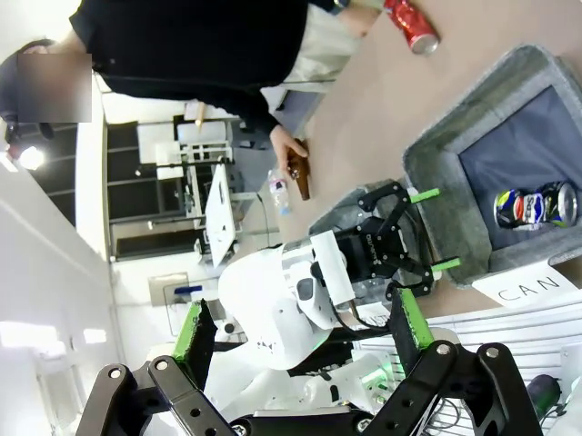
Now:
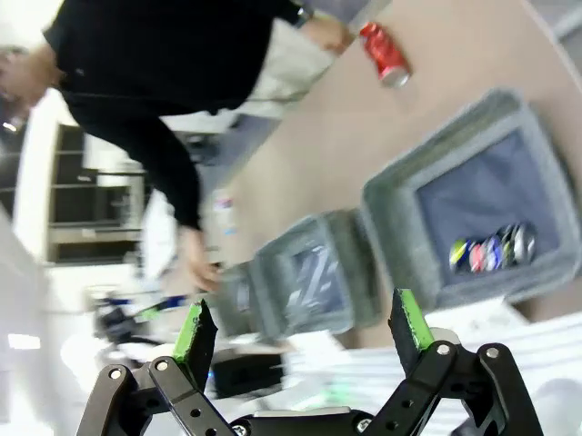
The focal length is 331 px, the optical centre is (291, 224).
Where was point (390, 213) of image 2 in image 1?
[434, 180]
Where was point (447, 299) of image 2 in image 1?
[498, 263]
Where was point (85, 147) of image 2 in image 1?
[140, 142]
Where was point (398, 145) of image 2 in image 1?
[437, 111]
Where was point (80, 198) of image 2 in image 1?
[141, 192]
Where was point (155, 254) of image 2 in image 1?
[218, 240]
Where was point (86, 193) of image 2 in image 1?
[147, 187]
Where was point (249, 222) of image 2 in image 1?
[305, 200]
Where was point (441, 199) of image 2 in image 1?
[483, 162]
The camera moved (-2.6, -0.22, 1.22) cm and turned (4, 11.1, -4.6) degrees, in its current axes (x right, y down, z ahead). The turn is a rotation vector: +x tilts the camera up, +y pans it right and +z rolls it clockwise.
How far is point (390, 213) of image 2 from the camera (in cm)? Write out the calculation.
In image 1: (434, 180)
Lens distortion: too large to triangulate
Depth by eye ≈ 51.0 cm
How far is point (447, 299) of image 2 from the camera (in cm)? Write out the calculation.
In image 1: (498, 263)
Lens distortion: too large to triangulate
Depth by eye ≈ 45.6 cm
